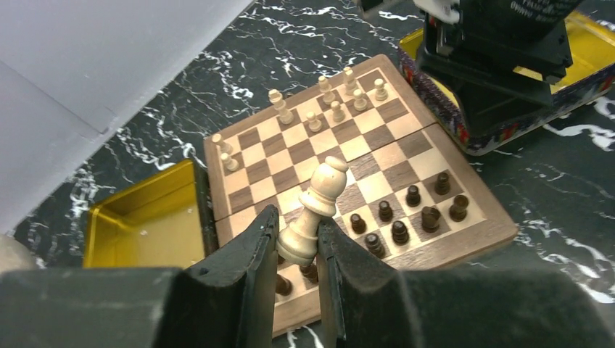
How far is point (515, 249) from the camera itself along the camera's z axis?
11.64 inches

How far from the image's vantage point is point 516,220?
12.08 inches

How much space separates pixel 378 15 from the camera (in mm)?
513

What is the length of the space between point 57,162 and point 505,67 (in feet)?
2.24

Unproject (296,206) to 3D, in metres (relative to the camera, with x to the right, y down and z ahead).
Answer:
(-0.006, 0.034, 0.361)

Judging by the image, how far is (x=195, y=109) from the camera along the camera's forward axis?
1.789ft

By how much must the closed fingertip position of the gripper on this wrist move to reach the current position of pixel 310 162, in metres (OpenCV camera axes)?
(0.013, -0.035, 0.235)

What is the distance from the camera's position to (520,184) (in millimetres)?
321

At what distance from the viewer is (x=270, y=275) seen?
89mm

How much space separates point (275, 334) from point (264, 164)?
0.649 feet

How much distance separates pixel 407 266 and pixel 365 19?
41.1cm

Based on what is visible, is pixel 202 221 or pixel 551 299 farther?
pixel 202 221

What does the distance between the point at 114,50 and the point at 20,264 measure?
1.231ft

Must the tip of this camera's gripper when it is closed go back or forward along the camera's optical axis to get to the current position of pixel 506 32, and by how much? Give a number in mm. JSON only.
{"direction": "forward", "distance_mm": 47}

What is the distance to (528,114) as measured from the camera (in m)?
0.24

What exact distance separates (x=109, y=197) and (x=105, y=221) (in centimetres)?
3.8

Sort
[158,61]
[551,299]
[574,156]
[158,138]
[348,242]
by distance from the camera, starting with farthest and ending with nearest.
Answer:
[158,61] → [158,138] → [574,156] → [348,242] → [551,299]

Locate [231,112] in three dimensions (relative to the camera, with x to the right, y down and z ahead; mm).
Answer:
(-114, -105, 511)

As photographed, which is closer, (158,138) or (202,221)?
(202,221)

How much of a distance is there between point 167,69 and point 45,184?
30.9 centimetres

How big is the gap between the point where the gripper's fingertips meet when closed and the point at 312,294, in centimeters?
18.9

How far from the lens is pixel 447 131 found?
1.209ft

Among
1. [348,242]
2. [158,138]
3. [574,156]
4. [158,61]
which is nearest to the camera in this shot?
[348,242]

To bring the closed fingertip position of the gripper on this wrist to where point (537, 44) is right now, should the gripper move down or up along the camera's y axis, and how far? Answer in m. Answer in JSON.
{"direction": "up", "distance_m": 0.103}

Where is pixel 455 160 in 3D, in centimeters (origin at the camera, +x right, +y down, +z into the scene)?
(16.1, -1.7, 32.8)

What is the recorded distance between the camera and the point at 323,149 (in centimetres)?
38.9

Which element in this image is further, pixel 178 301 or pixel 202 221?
pixel 202 221
